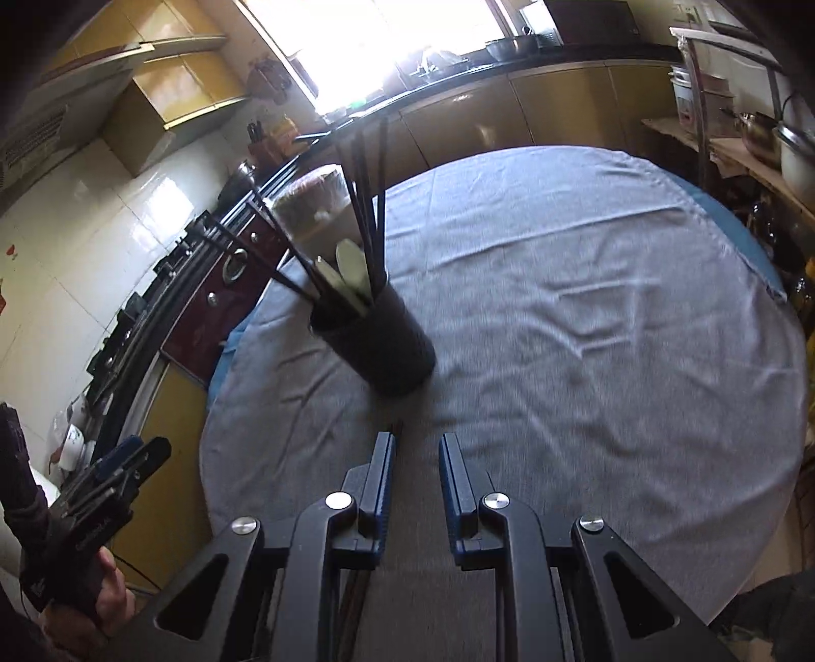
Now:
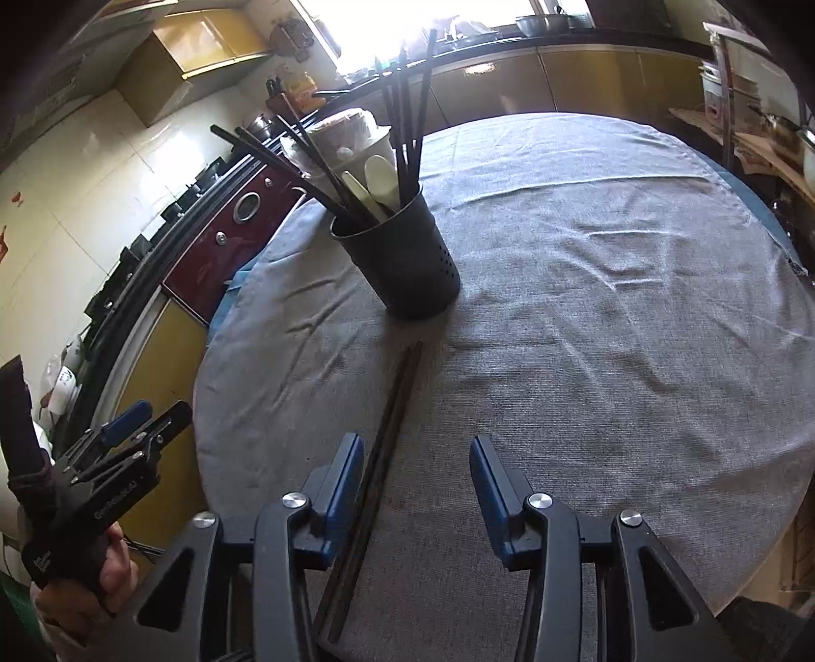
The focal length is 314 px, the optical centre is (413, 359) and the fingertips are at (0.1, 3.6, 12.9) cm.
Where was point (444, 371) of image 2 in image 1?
[422, 447]
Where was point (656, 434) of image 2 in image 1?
[615, 497]
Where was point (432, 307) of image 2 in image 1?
[409, 385]
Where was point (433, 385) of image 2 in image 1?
[413, 460]
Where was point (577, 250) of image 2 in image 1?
[546, 314]
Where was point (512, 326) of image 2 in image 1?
[482, 400]
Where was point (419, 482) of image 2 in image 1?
[405, 546]
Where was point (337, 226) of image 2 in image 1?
[315, 319]
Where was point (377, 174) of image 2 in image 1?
[348, 261]
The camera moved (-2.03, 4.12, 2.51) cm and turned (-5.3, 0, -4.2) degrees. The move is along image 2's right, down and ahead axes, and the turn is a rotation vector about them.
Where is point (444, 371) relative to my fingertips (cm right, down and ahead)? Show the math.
Same point in image 1: (422, 447)
Lens distortion: small
Without the rotation = (422, 447) rotated by (5.3, 0, 4.2) degrees = (417, 417)
Shift in y = 417 - 371 = 46 px
Pixels from centre = 417 - 359 = 58 px
Depth = (focal length * move down - pixels from centre * move ahead) / shift = (314 * 4.12 - 58 * 2.51) / 46 = (1293.68 - 145.58) / 46 = 1148.1 / 46 = 25.0 cm
Right of the camera = (x - centre x) * depth / focal length = (444 - 413) * 25.0 / 314 = 2.5 cm
Down from the camera = (y - centre y) * depth / focal length = (371 - 359) * 25.0 / 314 = 1.0 cm
From the fingertips = (right, down, depth) - fingertips = (2.5, 1.0, 25.0) - (0.1, 3.6, 12.9) = (2.4, -2.6, 12.1) cm
If I closed now, would that point be between the fingertips? no
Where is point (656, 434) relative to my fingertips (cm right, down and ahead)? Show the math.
Same point in image 1: (615, 497)
Lens distortion: too large to triangulate
Depth: about 14.7 cm
Right of the camera: about 15.1 cm
Down from the camera: about 4.6 cm
From the fingertips = (right, down, depth) - fingertips = (15.1, 4.6, 14.7) - (0.1, 3.6, 12.9) = (15.0, 1.0, 1.8) cm
If I closed now, would that point be between the fingertips? no
